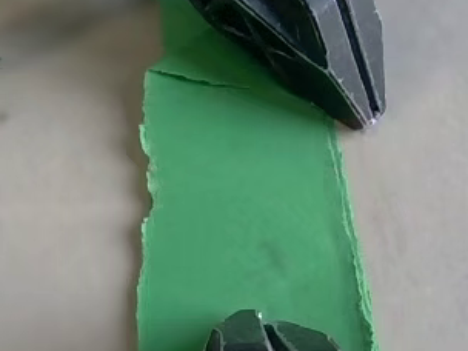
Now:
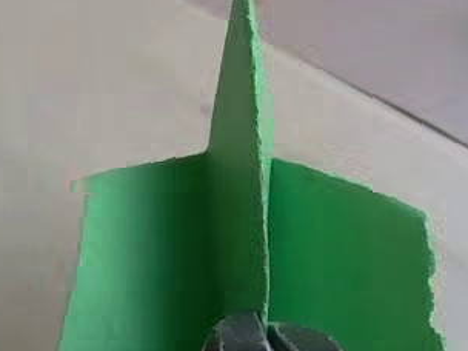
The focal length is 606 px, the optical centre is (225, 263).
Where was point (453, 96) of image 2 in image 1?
out of view
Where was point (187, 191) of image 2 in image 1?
moved
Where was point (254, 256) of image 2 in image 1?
moved
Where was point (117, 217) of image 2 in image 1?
moved
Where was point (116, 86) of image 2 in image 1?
out of view
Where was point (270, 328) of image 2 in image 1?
on the gripper
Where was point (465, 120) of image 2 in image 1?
out of view
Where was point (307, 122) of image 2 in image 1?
out of view
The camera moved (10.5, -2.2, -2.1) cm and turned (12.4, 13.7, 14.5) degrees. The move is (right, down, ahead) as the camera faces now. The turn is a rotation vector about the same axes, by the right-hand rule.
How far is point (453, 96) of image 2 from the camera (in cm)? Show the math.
In image 1: out of view, so can't triangulate
Estimated depth ≈ 24.4 cm
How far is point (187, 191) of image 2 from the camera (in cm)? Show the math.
In image 1: it moved, so can't triangulate
Estimated depth ≈ 14.6 cm
